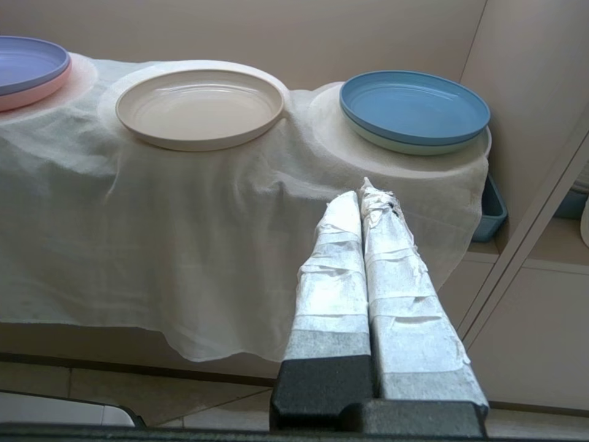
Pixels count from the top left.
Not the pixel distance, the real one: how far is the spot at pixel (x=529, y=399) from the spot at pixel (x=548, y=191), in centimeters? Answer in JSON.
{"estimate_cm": 47}
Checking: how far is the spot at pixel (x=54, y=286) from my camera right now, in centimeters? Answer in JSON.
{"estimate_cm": 51}
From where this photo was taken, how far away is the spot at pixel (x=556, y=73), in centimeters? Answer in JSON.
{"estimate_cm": 38}
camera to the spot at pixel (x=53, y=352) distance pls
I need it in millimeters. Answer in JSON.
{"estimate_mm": 735}
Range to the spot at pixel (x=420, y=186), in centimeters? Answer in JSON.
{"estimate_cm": 43}
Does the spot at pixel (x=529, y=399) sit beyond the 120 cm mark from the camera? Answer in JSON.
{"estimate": false}
